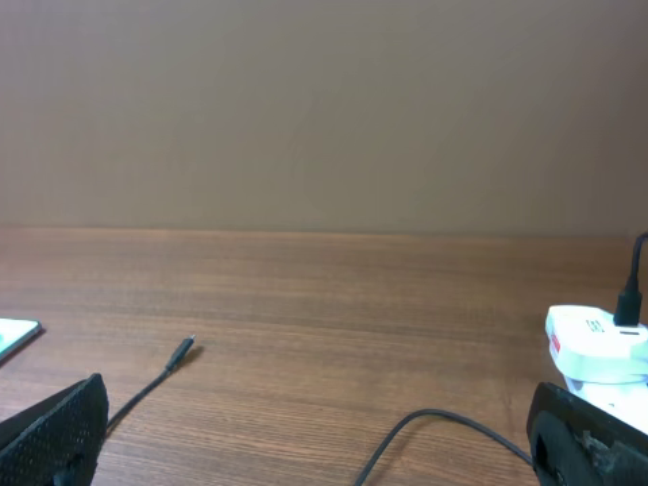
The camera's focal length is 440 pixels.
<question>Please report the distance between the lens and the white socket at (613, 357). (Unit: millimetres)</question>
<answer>298</answer>
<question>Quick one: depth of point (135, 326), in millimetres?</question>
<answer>455</answer>
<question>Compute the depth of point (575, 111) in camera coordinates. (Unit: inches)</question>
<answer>20.5</answer>
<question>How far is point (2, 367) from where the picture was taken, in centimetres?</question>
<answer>40.5</answer>
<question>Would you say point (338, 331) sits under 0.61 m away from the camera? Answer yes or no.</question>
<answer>yes</answer>
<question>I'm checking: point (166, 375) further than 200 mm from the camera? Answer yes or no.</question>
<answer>yes</answer>
